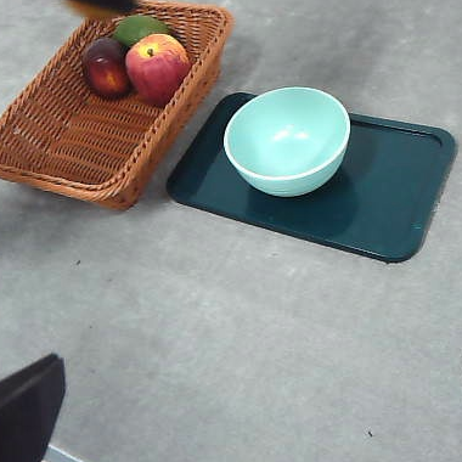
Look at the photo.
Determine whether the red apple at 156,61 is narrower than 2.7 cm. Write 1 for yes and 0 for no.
0

